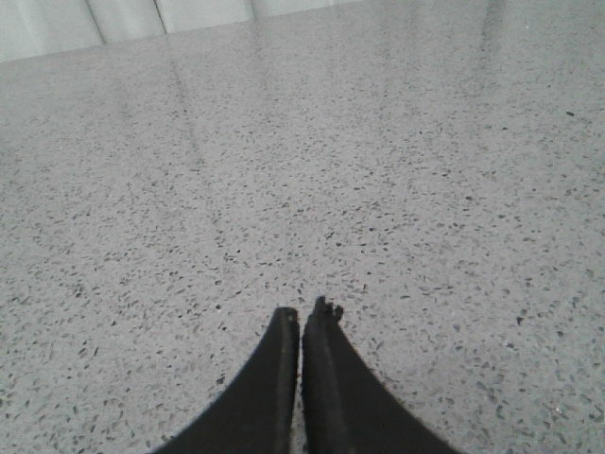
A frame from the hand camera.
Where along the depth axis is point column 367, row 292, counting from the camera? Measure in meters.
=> around 0.18 meters
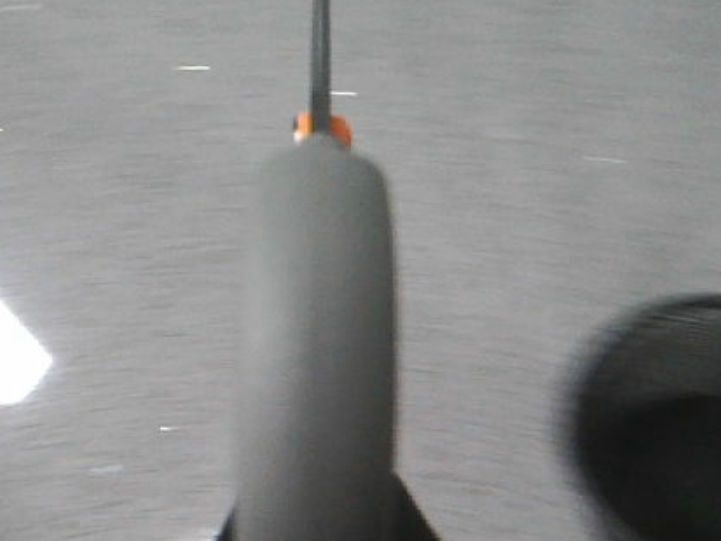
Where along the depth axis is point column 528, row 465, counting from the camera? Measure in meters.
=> around 0.37 meters
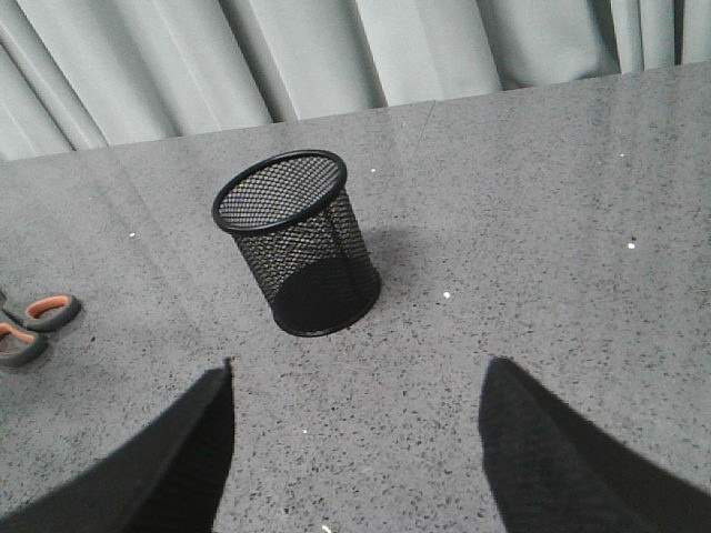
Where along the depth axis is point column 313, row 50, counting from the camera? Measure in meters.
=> around 0.61 meters
